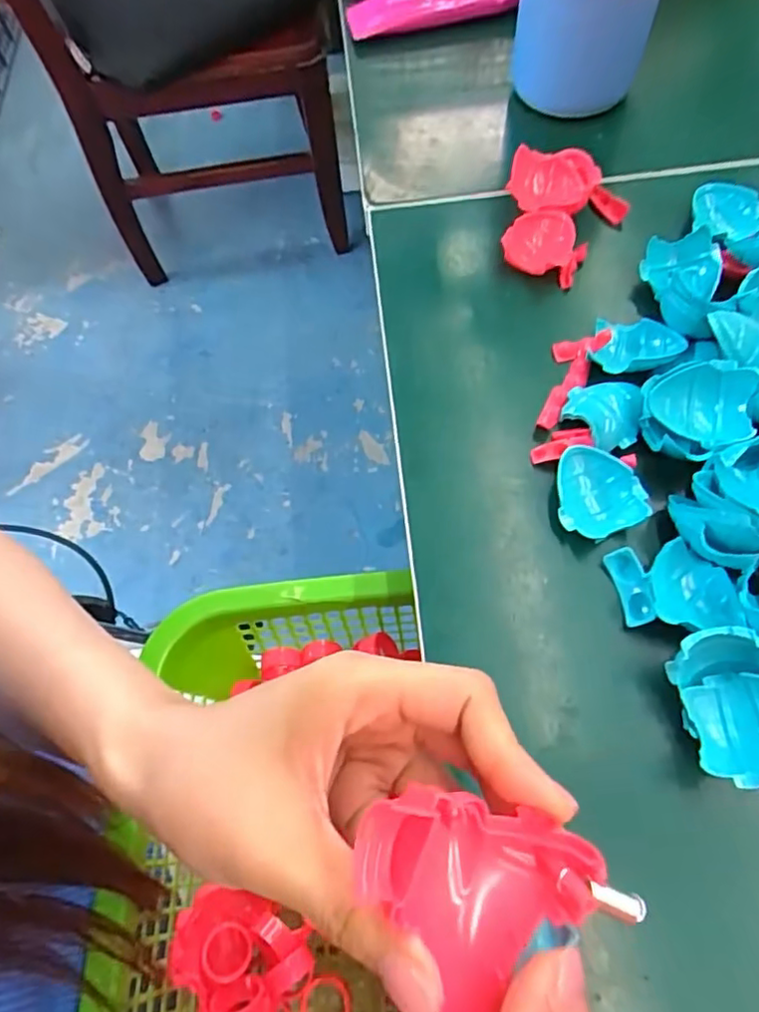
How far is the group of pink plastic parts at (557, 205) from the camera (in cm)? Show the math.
Edges: (565, 149), (565, 290)
Physical size ≈ 8.0 cm
Size in pixels = 290 − 149 = 141 px
Focal length ≈ 620 px
Distance from the camera = focal length × physical size ÷ size in pixels = 620 × 8.0 ÷ 141 = 35.2 cm
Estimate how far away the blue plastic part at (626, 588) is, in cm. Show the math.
Edges: (617, 549), (645, 625)
Physical size ≈ 3.5 cm
Size in pixels = √((645 − 617)² + (625 − 549)²) = 81 px
Distance from the camera = focal length × physical size ÷ size in pixels = 620 × 3.5 ÷ 81 = 26.8 cm
